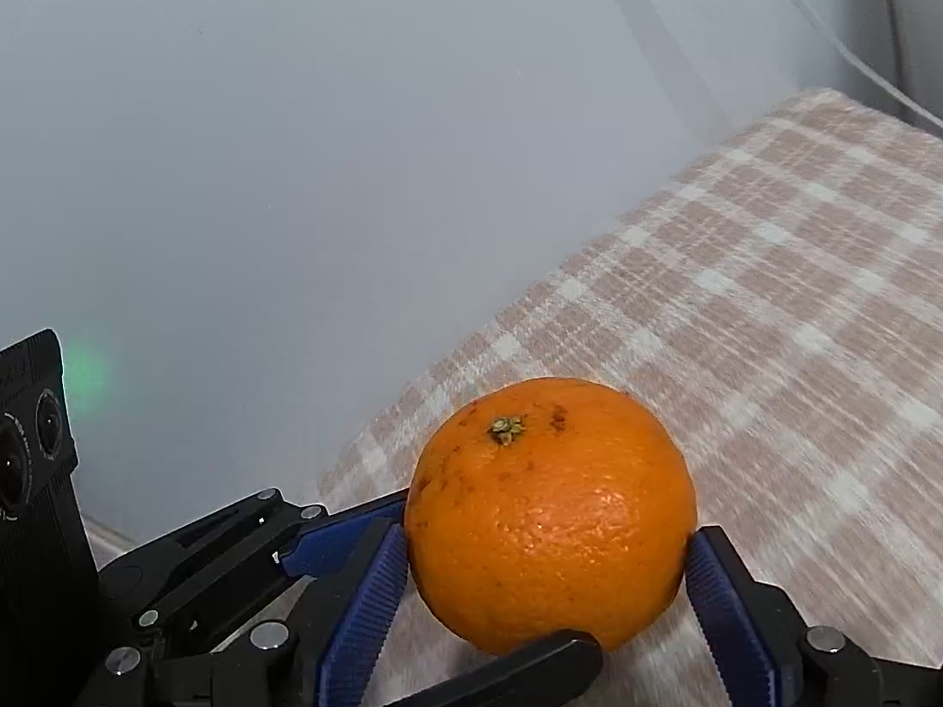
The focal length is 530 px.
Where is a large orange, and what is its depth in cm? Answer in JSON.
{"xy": [548, 515], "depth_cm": 10.1}
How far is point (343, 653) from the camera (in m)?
0.075
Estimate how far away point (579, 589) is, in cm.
10.0
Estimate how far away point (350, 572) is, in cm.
9.3
